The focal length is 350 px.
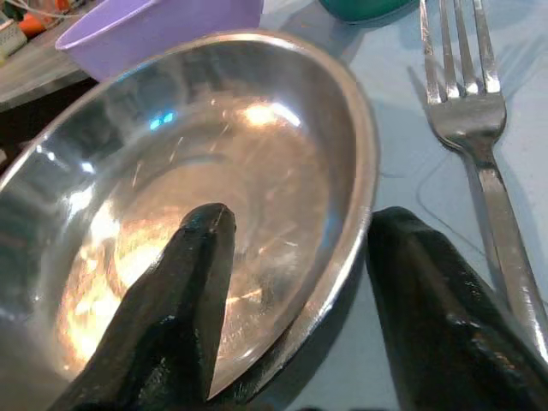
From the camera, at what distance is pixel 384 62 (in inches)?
6.04

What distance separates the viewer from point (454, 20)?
149 mm

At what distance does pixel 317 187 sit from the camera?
0.131 metres

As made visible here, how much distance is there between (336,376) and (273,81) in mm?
120

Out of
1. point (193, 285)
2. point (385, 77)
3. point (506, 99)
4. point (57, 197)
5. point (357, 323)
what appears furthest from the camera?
point (57, 197)

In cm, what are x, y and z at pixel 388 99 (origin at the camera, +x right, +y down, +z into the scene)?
(4.6, -4.1, 13.8)

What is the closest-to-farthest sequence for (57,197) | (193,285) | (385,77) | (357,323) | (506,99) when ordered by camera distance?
1. (193,285)
2. (357,323)
3. (506,99)
4. (385,77)
5. (57,197)

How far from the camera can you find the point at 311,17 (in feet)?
0.720

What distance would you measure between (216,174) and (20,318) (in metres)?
0.104

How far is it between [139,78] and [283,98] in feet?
0.263

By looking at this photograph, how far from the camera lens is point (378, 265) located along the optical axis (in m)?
0.094

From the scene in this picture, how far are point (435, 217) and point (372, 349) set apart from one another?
43 mm

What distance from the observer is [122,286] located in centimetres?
14.9

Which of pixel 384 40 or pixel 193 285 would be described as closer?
pixel 193 285

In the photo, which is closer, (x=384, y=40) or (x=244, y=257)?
(x=244, y=257)

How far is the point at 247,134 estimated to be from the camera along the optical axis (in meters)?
0.165

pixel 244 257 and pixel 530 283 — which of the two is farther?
pixel 244 257

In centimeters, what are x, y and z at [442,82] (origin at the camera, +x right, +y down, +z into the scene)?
(6.4, -4.6, 13.2)

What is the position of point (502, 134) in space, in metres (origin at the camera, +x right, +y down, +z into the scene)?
(0.073, -0.021, 0.110)

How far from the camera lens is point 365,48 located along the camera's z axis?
6.59 inches

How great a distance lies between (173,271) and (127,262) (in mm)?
101

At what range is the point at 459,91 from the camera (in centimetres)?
12.6
